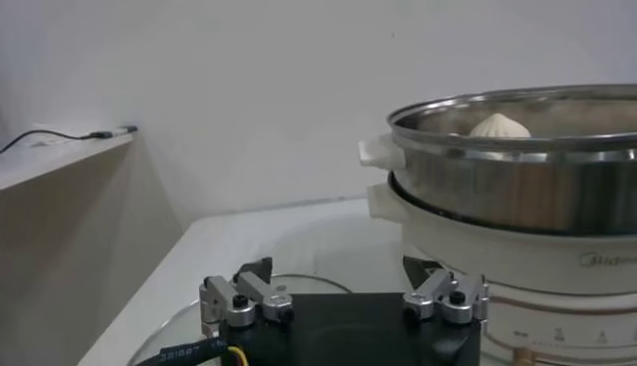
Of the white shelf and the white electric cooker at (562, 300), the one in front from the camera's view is the white electric cooker.
